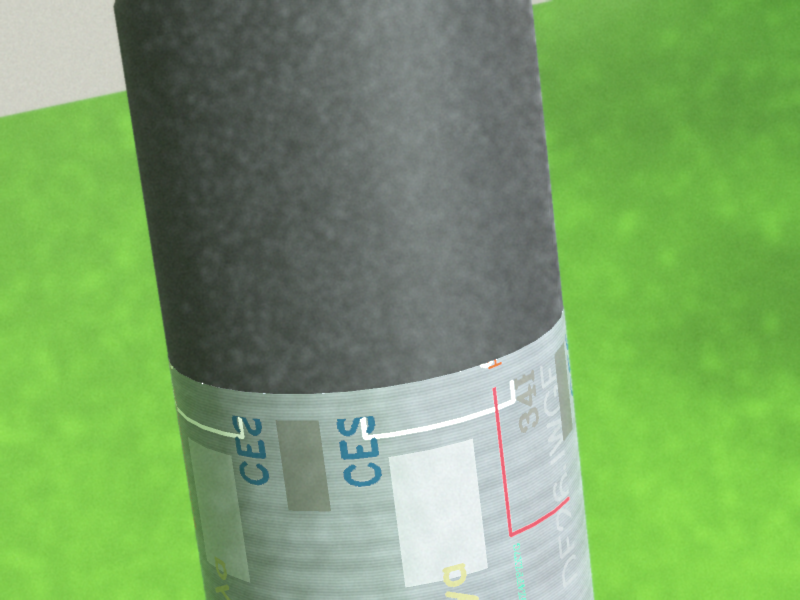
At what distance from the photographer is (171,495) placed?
100.77 inches

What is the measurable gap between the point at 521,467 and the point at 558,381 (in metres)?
0.022

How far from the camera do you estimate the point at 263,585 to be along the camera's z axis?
0.476 metres

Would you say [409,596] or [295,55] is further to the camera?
[409,596]

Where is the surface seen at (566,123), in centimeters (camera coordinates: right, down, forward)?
(31.0, -32.8, 416.6)

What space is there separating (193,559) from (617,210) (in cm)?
135.0

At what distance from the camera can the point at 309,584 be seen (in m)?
0.470

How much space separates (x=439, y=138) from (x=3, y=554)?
2075mm

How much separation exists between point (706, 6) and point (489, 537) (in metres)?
4.801

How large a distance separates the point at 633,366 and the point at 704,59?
6.246 feet

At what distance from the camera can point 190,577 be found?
232.5 cm

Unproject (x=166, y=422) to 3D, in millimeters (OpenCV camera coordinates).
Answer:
(-293, 154, 2806)

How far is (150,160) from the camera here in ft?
1.522

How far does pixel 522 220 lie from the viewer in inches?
18.26

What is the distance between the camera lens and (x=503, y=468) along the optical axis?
468mm

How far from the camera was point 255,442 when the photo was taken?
18.29 inches

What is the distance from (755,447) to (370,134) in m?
2.094

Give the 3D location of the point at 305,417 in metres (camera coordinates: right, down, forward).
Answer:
(-0.019, 0.024, 0.457)

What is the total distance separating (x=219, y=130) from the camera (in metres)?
0.445
